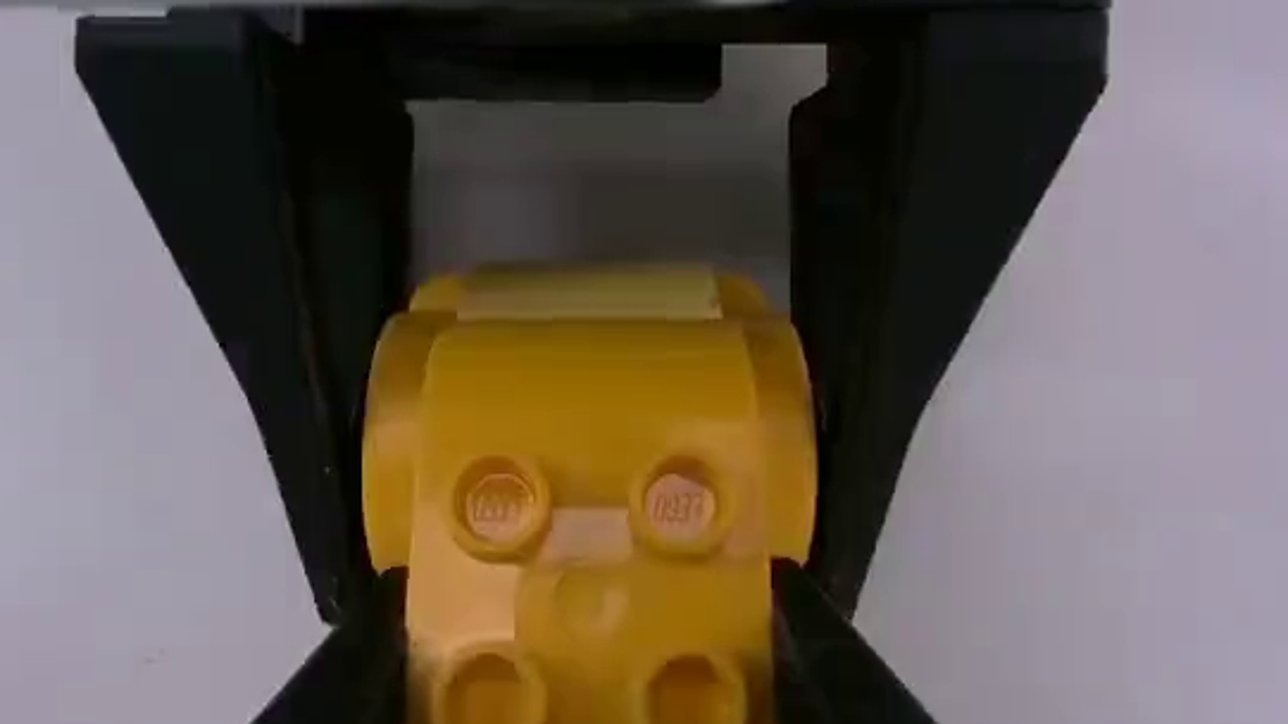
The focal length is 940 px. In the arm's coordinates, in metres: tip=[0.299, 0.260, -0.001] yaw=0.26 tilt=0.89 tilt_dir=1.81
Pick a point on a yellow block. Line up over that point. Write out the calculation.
Yellow block: pixel (586, 441)
Spot straight below the gripper: (600, 617)
Error right in the image ≈ -0.001 m
Error up in the image ≈ 0.013 m
Image right, in the arm's axes = (cos(yaw), sin(yaw)) = (cos(0.26), sin(0.26)) = (0.966, 0.257)
Image up, in the arm's axes = (-sin(yaw), cos(yaw)) = (-0.257, 0.966)
Move = error right × image right + error up × image up = -0.001 × (0.966, 0.257) + 0.013 × (-0.257, 0.966) = (-0.004, 0.012) m
Target = tip + move = (0.299, 0.260) + (-0.004, 0.012) = (0.295, 0.272) m
Length of the move = √((-0.004)² + 0.012²) = 0.013 m
Already lined up (within 0.02 m)? 0.013 < 0.02, so yes
